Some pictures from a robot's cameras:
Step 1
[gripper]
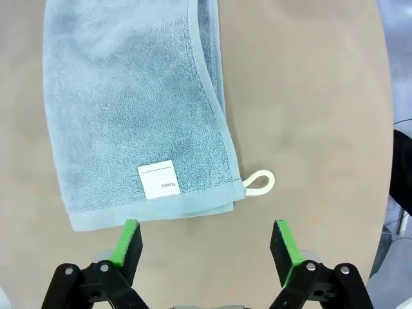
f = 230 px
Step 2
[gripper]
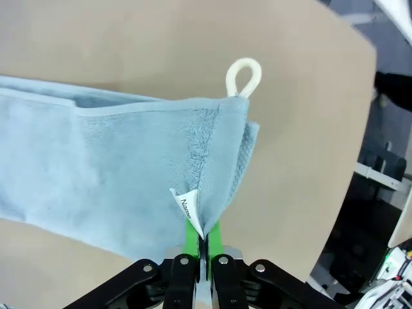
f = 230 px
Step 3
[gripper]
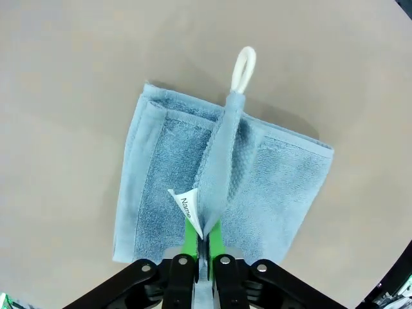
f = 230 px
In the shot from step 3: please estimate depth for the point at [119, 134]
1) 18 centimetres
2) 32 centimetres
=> 1
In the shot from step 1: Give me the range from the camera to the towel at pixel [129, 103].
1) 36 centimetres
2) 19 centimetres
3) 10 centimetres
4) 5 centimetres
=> 2
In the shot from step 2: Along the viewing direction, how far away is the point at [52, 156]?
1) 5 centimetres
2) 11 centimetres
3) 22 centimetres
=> 3
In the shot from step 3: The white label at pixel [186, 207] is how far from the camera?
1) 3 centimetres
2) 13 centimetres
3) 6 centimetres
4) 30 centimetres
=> 2
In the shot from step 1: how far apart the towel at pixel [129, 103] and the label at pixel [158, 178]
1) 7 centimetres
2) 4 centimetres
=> 1
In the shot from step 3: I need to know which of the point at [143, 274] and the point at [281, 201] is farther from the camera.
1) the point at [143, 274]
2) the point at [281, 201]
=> 2
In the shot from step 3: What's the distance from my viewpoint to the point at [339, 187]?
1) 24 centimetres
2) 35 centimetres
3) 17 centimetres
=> 1
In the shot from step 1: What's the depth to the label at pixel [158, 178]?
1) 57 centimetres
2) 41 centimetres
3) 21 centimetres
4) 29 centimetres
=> 3
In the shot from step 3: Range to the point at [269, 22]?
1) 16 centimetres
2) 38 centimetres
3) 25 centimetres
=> 1
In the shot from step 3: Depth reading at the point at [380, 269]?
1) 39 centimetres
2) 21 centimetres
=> 1
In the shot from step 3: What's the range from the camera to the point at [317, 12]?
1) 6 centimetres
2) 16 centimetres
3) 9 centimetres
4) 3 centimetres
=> 2
